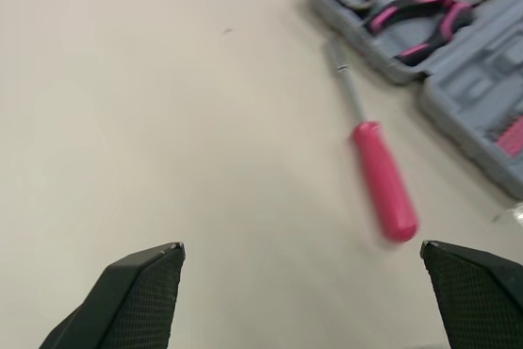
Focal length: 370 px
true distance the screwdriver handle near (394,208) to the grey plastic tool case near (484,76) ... 15.1 cm.
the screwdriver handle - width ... 2.1 cm.
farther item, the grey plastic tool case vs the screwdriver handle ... The grey plastic tool case.
